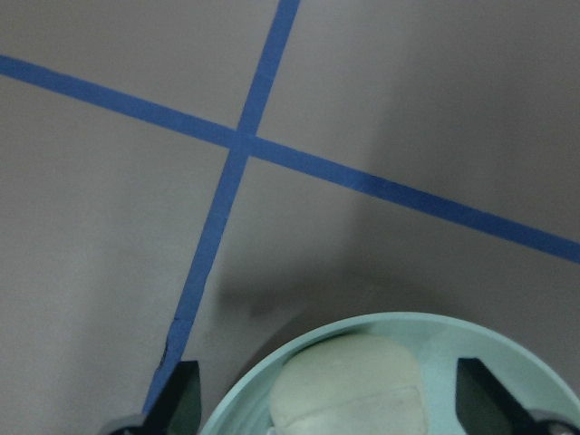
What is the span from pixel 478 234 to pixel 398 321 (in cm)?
6.3

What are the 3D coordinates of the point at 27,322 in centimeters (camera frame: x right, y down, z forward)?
(-13.0, 5.1, 20.3)

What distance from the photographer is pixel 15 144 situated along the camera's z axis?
0.663ft

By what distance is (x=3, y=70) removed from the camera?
201 millimetres

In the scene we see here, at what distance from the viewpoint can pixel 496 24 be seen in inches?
8.19

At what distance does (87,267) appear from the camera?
0.204 meters

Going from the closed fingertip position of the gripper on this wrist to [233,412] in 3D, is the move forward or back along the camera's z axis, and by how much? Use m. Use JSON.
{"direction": "forward", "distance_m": 0.028}

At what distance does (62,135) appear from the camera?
20.3 cm

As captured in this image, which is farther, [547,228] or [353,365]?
[547,228]

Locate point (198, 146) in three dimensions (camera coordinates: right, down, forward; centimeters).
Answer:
(-4.6, -3.4, 20.4)

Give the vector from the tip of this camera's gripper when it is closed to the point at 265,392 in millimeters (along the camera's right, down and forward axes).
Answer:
(-25, 23, 33)

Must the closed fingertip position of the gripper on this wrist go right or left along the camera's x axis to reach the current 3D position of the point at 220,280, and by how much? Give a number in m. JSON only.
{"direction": "left", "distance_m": 0.048}

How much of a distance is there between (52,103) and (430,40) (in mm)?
187

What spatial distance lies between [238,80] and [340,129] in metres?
0.055

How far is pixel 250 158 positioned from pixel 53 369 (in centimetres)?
14.1

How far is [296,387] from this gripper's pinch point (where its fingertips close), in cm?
2.1

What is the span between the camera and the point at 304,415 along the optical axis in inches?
6.62

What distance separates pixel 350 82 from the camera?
20.6 cm

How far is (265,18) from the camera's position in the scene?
20.5 cm

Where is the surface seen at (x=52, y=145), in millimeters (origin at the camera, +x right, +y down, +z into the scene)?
(-117, -35, 202)

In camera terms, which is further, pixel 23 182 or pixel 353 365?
pixel 23 182

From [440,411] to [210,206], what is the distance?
15.1 cm

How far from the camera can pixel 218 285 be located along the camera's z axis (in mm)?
205

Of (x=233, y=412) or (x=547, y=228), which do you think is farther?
(x=547, y=228)

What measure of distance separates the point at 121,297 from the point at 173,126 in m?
0.087
